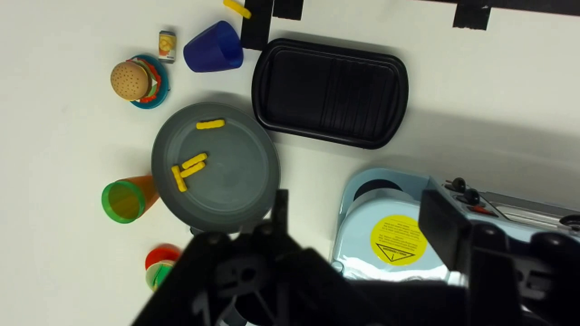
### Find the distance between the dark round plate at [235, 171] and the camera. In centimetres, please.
Roughly 64.2 centimetres from the viewpoint.

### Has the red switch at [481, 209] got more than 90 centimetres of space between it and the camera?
No

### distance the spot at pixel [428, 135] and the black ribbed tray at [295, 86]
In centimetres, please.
Approximately 24.2 centimetres.

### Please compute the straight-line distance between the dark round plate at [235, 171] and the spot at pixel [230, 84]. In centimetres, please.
Around 16.4 centimetres, point to point.

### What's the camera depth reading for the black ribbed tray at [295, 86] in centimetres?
About 57.6 centimetres from the camera.

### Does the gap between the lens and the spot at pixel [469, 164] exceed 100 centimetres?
No

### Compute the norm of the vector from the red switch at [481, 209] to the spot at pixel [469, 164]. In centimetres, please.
Close to 19.1 centimetres.

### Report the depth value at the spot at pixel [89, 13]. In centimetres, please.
Maybe 61.5 centimetres.

